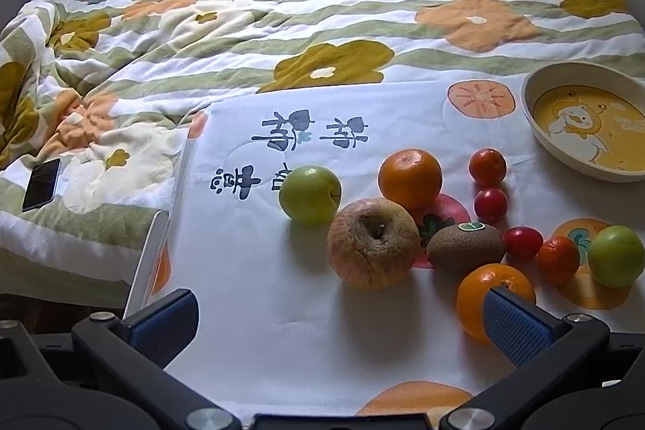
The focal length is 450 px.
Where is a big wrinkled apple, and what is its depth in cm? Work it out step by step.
Pixel: (372, 236)
Edges: (327, 243), (419, 243)
Size in pixels = 419 − 327 = 92 px
Real size ≈ 7.0 cm
Distance from the camera = focal length × real size ÷ size in pixels = 450 × 7.0 ÷ 92 = 34.2 cm
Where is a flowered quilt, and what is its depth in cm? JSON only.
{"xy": [105, 86], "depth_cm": 100.1}
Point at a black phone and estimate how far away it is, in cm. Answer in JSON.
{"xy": [42, 183], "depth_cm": 77.4}
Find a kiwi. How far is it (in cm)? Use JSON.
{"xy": [459, 250], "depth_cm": 33.9}
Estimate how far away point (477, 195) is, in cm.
39.0
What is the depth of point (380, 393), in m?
0.300
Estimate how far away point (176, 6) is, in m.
1.147
